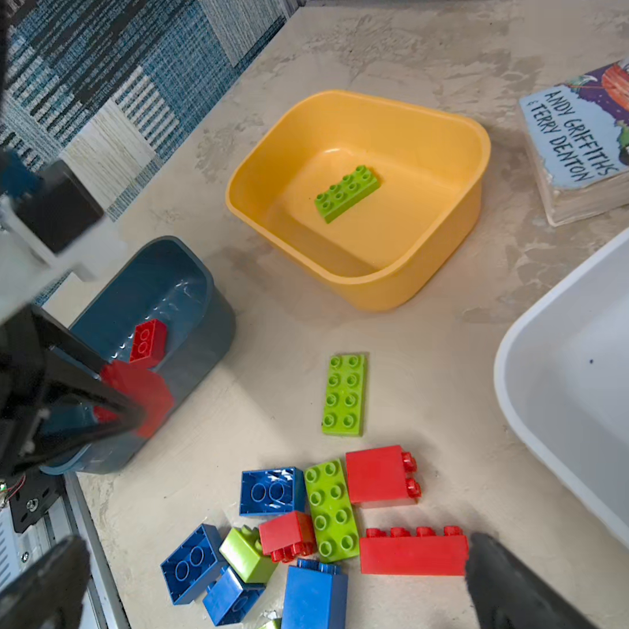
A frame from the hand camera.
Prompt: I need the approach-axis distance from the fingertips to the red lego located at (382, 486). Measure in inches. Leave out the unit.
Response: 5.3

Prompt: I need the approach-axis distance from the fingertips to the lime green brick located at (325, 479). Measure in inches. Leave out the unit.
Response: 6.3

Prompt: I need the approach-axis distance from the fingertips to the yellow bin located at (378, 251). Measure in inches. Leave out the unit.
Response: 12.5

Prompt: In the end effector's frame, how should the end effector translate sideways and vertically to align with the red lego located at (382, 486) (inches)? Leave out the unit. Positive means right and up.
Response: 2.7, -4.4

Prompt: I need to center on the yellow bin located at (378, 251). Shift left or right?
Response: right

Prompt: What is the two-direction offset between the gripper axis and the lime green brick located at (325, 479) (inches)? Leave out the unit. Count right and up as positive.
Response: 1.3, -5.2

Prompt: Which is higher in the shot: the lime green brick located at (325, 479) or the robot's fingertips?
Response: the lime green brick located at (325, 479)

